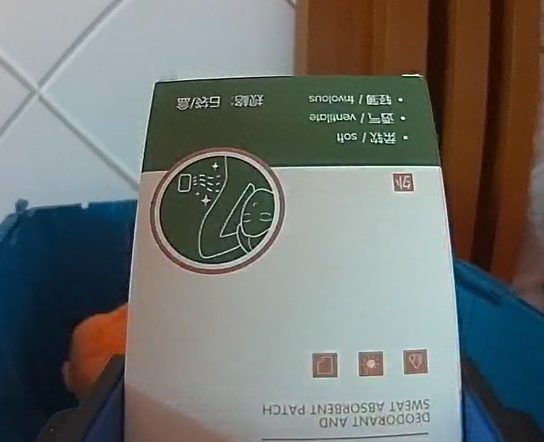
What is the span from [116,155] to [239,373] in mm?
738

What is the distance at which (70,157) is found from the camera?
0.751 m

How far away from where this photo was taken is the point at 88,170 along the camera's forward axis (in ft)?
2.513

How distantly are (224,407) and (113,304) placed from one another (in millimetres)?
532

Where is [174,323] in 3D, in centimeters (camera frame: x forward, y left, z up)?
(10.0, 2.1, -2.1)

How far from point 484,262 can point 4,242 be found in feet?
2.748

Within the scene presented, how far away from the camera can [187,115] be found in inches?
4.64

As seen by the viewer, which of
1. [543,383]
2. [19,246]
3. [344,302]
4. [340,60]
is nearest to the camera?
[344,302]

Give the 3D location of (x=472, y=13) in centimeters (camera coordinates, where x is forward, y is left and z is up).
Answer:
(73.7, -34.0, 35.7)

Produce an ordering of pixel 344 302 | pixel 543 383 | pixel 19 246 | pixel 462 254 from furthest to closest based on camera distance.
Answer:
1. pixel 462 254
2. pixel 19 246
3. pixel 543 383
4. pixel 344 302

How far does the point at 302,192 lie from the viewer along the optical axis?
0.347ft

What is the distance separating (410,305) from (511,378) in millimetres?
245

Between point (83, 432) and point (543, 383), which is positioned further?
point (543, 383)

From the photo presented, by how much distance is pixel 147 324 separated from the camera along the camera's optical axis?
0.330ft

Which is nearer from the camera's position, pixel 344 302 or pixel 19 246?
pixel 344 302

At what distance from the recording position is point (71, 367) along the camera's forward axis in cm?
41.3

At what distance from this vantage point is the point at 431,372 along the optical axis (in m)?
0.095

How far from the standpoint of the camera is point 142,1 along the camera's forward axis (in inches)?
28.27

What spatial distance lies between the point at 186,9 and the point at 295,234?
74.5 cm

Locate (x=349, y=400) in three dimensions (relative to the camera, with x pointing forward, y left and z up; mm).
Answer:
(93, -15, -36)

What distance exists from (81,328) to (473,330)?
331 mm

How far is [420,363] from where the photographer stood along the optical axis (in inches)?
3.76
